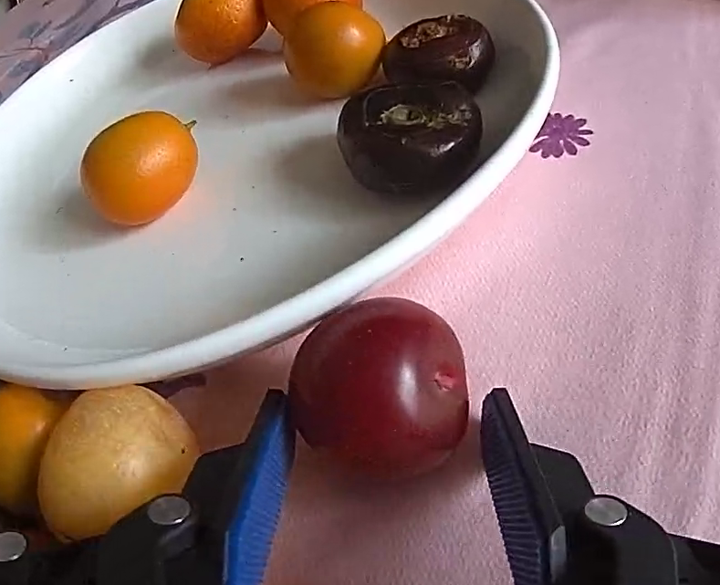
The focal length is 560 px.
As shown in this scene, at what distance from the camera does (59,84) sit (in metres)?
0.252

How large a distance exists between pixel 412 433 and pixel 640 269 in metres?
0.082

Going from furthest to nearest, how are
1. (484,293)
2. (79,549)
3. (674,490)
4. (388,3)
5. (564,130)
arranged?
(388,3)
(564,130)
(484,293)
(674,490)
(79,549)

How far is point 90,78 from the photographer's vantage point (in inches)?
10.25

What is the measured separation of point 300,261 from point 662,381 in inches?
3.99

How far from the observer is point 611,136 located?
174 mm

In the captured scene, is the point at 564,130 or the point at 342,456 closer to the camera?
the point at 342,456

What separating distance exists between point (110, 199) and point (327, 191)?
7.2cm

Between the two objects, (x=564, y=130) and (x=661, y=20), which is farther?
(x=661, y=20)

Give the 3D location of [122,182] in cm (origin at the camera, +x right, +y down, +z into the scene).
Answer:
(-7.7, -3.5, 16.8)

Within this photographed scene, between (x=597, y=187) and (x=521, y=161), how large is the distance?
1.06 inches

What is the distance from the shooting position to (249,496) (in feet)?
0.283

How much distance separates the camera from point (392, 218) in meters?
0.157

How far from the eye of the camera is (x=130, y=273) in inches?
6.83

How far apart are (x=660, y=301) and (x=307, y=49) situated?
0.481 ft

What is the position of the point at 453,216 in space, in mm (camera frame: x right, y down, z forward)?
(20, -16, 118)

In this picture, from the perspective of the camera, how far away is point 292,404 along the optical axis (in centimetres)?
11.7

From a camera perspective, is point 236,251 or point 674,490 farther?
point 236,251

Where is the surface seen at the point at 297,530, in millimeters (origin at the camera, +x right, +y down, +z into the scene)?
(-15, 56, 123)

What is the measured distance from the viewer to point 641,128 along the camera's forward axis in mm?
173

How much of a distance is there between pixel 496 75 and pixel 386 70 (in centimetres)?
4.0

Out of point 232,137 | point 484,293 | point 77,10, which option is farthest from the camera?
point 77,10

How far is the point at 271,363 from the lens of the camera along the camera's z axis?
0.495 ft
